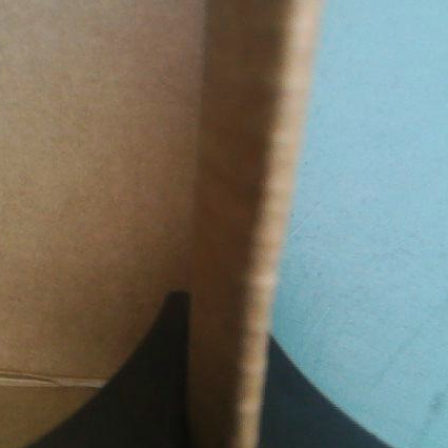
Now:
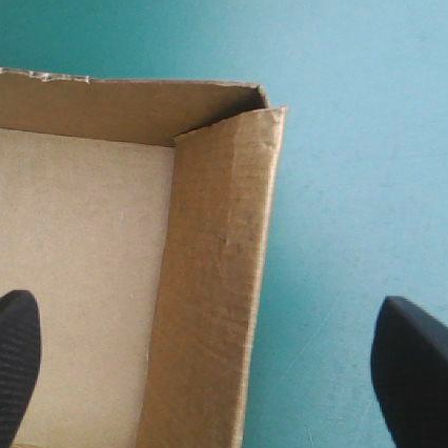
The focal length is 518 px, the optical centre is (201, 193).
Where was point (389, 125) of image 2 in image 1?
[405, 58]
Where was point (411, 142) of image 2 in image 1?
[423, 78]
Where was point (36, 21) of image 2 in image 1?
out of view
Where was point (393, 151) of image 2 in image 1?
[404, 84]
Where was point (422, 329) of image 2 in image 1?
on the gripper
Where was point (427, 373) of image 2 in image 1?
on the gripper
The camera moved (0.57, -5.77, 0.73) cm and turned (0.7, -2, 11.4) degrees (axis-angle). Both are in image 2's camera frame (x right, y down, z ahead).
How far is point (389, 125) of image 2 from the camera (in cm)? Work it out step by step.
In image 1: (405, 58)
Lens distortion: small
With the camera's turn undone = (405, 58) rotated by (-0.7, 2, -11.4) degrees = (395, 23)
Parallax in y = 23 - 125 = -102 px
Pixels from centre = 23 - 193 = -170 px
Depth = (focal length × move down - pixels from centre × move ahead) / parallax = (518 × (-5.77) - (-170) × 0.73) / (-102) = (-2988.86 - (-124.1)) / (-102) = -2864.76 / (-102) = 28.1 cm
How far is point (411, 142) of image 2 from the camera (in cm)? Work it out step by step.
In image 1: (423, 78)
Lens distortion: small
With the camera's turn undone = (423, 78) rotated by (-0.7, 2, -11.4) degrees = (417, 39)
Parallax in y = 39 - 142 = -103 px
Pixels from centre = 39 - 193 = -154 px
Depth = (focal length × move down - pixels from centre × move ahead) / parallax = (518 × (-5.77) - (-154) × 0.73) / (-103) = (-2988.86 - (-112.42)) / (-103) = -2876.44 / (-103) = 27.9 cm
